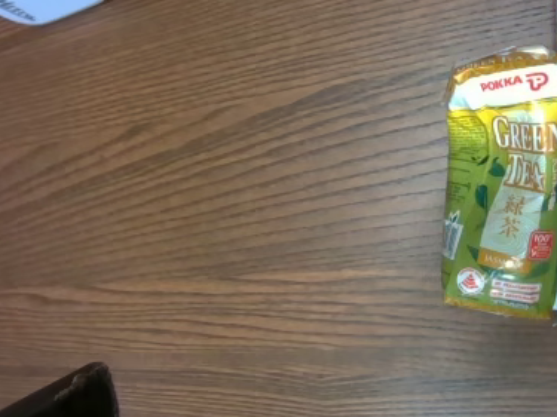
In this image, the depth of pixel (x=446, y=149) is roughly 10.9 in.
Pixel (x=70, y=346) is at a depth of 17.3 in.
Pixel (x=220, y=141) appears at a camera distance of 13.7 in.
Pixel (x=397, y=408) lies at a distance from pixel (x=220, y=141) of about 8.6 in.
